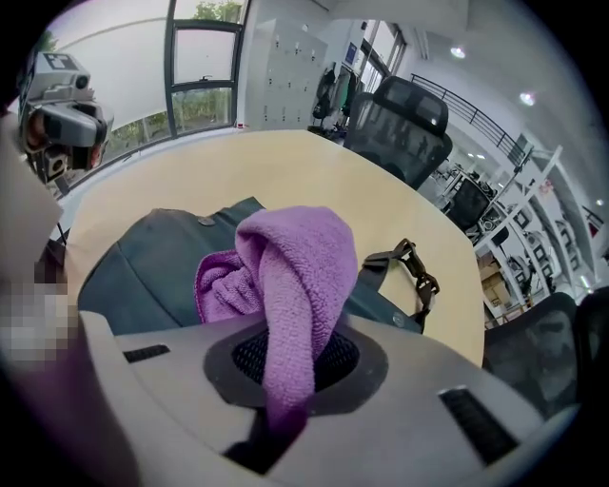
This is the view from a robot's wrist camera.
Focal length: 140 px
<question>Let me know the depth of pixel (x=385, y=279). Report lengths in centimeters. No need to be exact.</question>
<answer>approximately 20 centimetres</answer>
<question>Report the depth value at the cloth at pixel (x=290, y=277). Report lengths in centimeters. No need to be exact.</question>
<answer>approximately 7 centimetres</answer>
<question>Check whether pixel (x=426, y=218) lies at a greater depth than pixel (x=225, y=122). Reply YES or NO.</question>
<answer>NO</answer>
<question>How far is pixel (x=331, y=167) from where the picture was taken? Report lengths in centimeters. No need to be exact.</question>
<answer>approximately 43 centimetres</answer>
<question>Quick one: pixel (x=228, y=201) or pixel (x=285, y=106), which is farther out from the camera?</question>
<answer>pixel (x=285, y=106)</answer>
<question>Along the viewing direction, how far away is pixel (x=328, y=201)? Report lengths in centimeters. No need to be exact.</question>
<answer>approximately 30 centimetres</answer>
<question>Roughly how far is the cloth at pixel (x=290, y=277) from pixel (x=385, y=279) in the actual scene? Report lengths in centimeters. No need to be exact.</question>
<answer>approximately 19 centimetres</answer>
